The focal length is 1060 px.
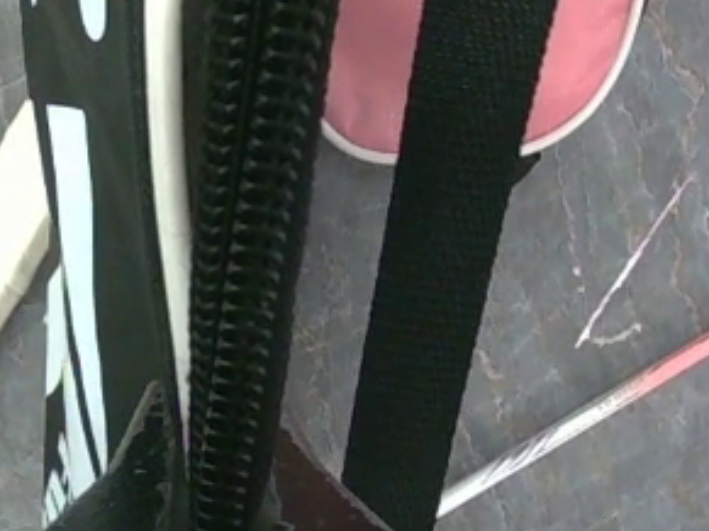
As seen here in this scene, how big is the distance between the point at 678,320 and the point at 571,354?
42 millimetres

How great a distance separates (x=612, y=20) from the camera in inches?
11.65

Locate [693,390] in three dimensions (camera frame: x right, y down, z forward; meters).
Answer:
(0.121, 0.046, 0.398)

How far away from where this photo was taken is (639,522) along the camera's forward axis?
0.41 m

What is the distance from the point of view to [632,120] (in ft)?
1.16

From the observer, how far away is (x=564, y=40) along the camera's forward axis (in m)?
0.29

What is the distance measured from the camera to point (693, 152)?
36.5 centimetres

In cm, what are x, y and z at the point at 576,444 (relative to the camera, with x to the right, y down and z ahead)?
(7.8, 6.4, 38.8)

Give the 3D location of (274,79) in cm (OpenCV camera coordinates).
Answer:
(-0.7, -1.5, 8.3)

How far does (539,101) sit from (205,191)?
8.73 inches

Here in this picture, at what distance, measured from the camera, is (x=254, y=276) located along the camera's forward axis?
89 millimetres

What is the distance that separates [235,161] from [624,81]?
282mm

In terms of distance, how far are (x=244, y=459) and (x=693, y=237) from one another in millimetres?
311

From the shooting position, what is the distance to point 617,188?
1.179 feet

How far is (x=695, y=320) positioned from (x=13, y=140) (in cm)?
24.6

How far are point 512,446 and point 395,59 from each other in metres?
0.16

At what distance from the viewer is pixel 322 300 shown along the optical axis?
335 millimetres

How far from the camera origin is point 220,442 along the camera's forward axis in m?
0.09
